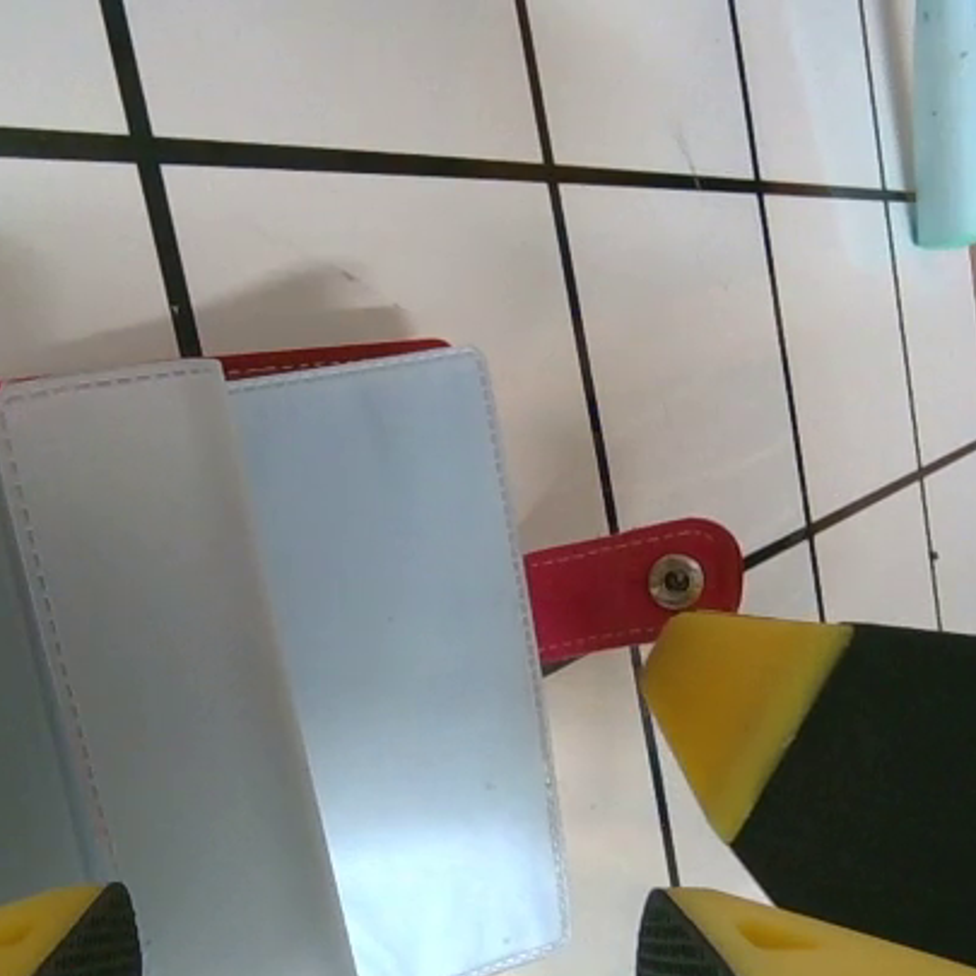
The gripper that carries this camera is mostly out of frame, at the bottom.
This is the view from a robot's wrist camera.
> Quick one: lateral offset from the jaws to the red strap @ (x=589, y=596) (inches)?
Right by 1.4 in.
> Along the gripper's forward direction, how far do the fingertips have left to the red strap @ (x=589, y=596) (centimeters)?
8.1 cm.
